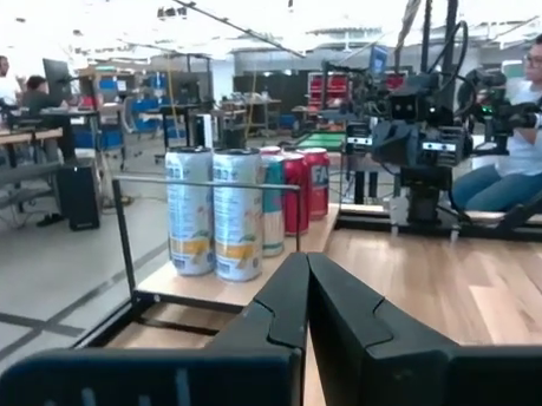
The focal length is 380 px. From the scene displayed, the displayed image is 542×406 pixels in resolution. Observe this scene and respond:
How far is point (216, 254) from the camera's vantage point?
471mm

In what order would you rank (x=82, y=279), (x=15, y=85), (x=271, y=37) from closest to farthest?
1. (x=82, y=279)
2. (x=15, y=85)
3. (x=271, y=37)

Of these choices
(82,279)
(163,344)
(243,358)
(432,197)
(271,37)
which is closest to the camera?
(243,358)

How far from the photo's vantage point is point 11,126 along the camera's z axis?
3.30 m

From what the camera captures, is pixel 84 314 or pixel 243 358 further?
pixel 84 314

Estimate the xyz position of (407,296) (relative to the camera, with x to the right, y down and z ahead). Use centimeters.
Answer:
(18.3, 12.5, 50.8)

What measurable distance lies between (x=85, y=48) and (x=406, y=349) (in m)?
5.25

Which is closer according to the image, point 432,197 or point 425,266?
point 425,266

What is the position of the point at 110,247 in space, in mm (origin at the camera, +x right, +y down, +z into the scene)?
(-1244, 344, 2963)

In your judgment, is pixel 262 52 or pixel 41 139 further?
pixel 262 52

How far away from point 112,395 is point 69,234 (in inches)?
143.42

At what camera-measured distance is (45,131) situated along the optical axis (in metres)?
3.44

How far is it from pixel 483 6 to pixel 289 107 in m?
2.18

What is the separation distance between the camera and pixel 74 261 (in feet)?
8.93

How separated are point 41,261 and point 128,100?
2.44 metres

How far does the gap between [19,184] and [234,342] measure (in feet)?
14.50

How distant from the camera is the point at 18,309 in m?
2.09

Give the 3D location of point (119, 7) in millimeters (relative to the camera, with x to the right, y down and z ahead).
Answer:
(-1704, -2203, 4297)

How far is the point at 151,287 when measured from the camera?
1.478 ft

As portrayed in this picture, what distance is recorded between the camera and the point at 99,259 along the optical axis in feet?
8.98

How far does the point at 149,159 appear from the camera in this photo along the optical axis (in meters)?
4.63

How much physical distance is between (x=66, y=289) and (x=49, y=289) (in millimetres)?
111

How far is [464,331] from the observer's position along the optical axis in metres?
0.43
